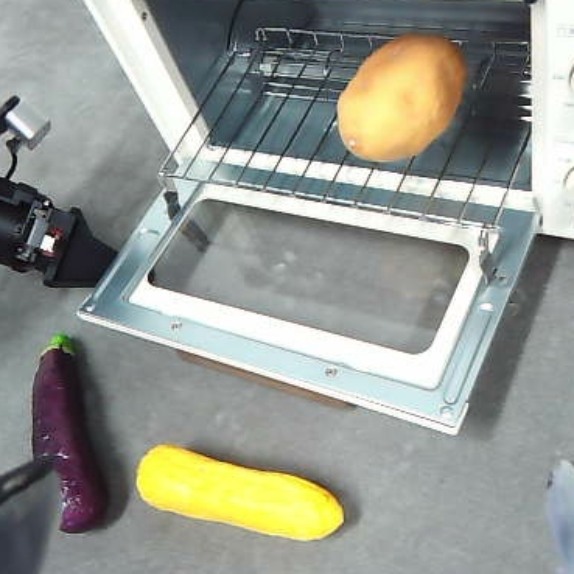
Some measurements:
Operator: For the dark purple eggplant near (64, 431) to end up at the tan-brown potato near (403, 95), does it shift right or left? Return JSON.
Robot: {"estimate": "right"}
Operator: Relative to the yellow corn cob near (240, 495), how far left/right, up/down and forward/back is the dark purple eggplant near (64, 431), using the camera's directions? Answer in meters. Use signs: + is right and up and forward. Return JSON.
Robot: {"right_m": -0.122, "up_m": 0.030, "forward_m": 0.055}
Operator: Would a 0.22 metres advance along the gripper axis leave the fingertips short of the level of the tan-brown potato near (403, 95)? Return JSON.
Robot: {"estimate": true}
Operator: Up or down: which image direction moves the gripper toward the tan-brown potato near (403, 95)? Return JSON.
Robot: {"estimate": "up"}
